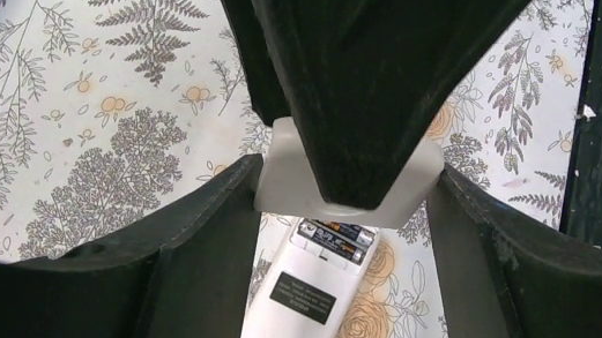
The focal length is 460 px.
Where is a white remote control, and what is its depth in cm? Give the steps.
Position in the image: (295, 315)
Edges: (260, 286), (339, 323)
Size in the image = √((339 − 260)² + (323 − 286)²) = 87 px
Actual size ≈ 5.2 cm
Depth = focal length × actual size / size in the image = 460 × 5.2 / 87 = 27.5 cm
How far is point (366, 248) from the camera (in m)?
0.283
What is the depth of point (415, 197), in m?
0.131
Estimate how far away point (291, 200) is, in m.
0.128
